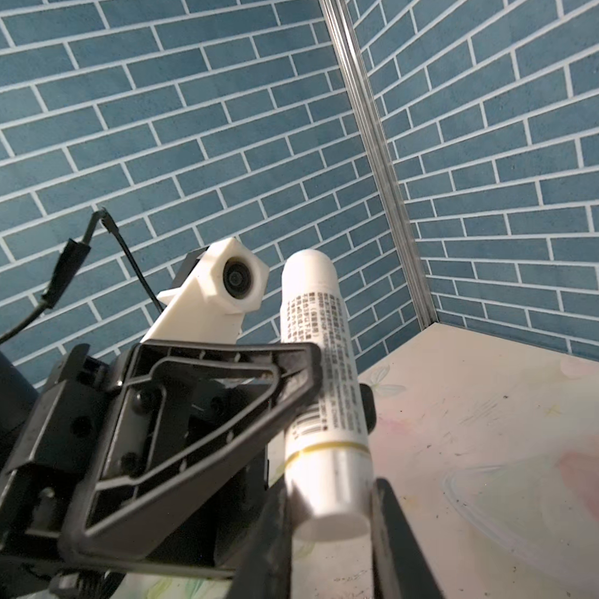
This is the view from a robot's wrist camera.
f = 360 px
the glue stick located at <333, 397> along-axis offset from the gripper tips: 2.1 centimetres
